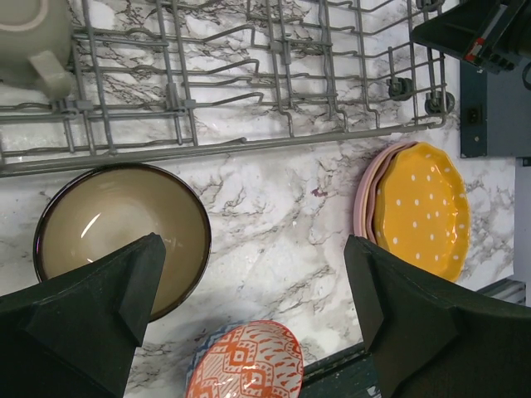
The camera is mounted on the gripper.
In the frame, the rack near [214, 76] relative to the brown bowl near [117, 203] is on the right.
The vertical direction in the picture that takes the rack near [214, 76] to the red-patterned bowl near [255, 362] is down.
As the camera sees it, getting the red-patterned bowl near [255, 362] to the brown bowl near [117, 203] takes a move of 10.8 cm to the left, 16.4 cm up and 7.1 cm back.
